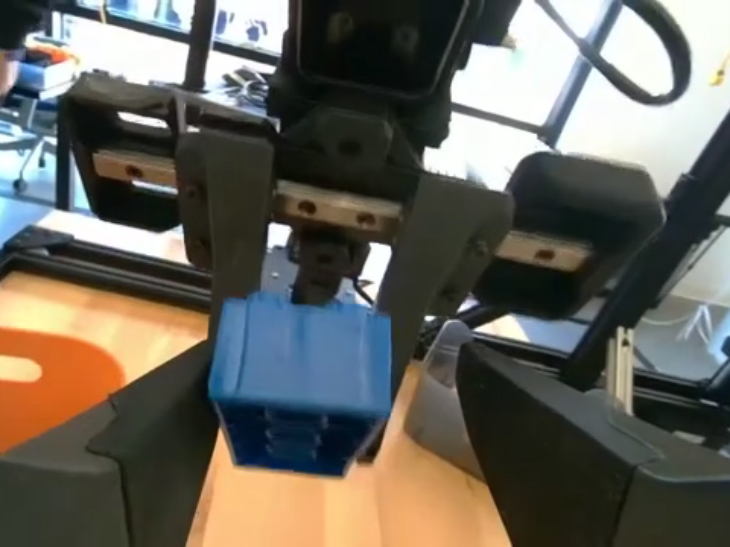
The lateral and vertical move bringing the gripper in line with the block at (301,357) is 0.009 m to the left and 0.014 m up.
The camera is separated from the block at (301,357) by 0.083 m.
